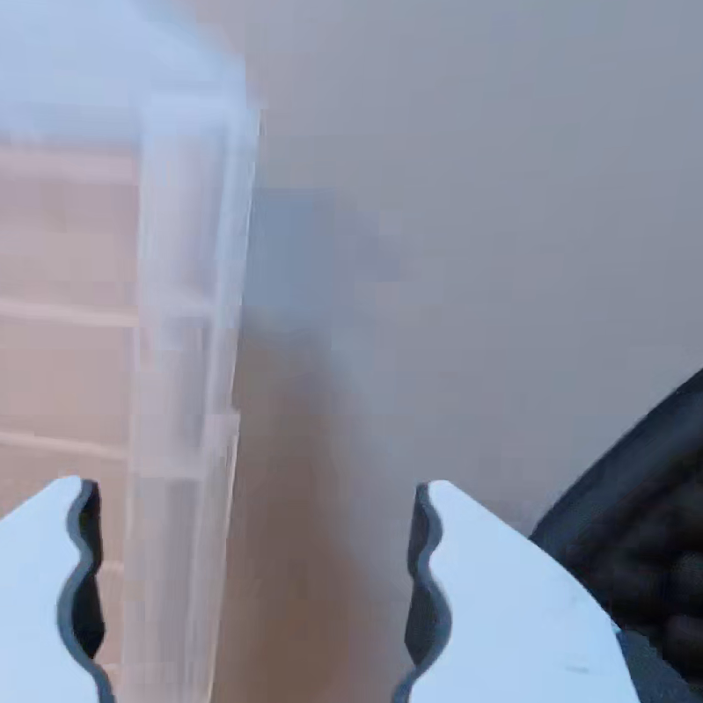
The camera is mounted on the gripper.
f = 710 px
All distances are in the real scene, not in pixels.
[request] So how far is pixel (x=594, y=107) from pixel (x=34, y=662)? No need to be exact. Don't use digits.
[reply] Sixteen centimetres.
[request] What's the depth to pixel (x=54, y=53)? No need to be exact. Don't use digits.
[reply] Sixteen centimetres.
[request] Tell me if pixel (x=594, y=107) is nearer to the camera than 10 centimetres. Write 1 for yes and 0 for no.
[reply] 0
[request] Is it the case that pixel (x=171, y=3) lies farther from the camera than pixel (x=34, y=662)? Write 1 for yes and 0 for no.
[reply] 1
[request] Please compute the straight-line distance between pixel (x=54, y=53) and pixel (x=171, y=3). No need to be exact. Don't use digits.
[reply] Three centimetres.
